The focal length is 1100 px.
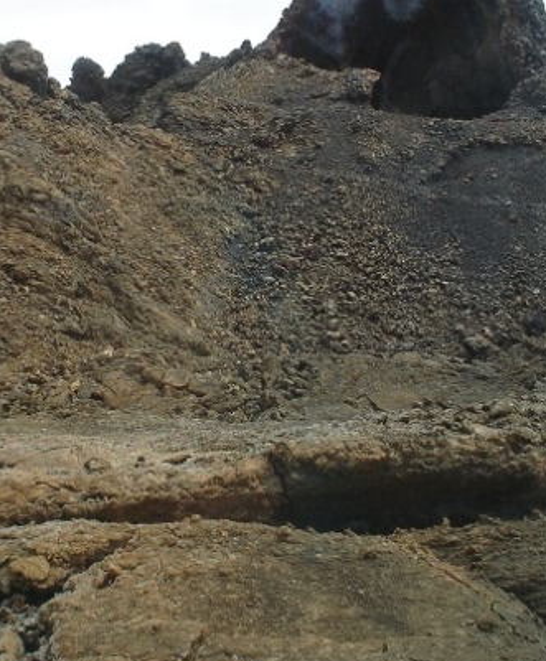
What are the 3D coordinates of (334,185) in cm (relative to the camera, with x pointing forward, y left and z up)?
(1386, -77, 183)

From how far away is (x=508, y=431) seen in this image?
7731 mm

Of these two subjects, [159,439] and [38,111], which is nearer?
[159,439]

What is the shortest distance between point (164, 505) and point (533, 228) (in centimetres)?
778

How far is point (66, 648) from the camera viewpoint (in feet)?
18.5

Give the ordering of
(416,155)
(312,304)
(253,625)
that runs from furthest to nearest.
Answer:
(416,155) → (312,304) → (253,625)

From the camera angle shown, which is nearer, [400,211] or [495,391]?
[495,391]

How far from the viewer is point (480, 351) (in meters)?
11.0

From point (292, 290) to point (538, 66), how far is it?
8.02 meters

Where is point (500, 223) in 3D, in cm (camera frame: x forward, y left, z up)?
(1333, -273, 129)

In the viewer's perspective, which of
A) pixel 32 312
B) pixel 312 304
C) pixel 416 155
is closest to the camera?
pixel 32 312

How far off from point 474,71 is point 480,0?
123 cm

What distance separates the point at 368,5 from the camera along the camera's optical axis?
21.0 meters

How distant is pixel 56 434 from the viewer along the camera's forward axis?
7715 mm

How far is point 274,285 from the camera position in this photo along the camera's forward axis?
38.6 ft

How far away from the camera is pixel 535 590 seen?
678 centimetres

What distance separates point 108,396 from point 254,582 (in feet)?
10.2

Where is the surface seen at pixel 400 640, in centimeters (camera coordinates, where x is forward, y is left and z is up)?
(609, -68, -167)

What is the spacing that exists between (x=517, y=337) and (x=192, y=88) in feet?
27.5

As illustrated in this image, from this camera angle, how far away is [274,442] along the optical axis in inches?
290

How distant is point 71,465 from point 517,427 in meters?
3.08

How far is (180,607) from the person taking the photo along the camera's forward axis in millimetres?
5993

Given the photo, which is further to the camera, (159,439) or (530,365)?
(530,365)
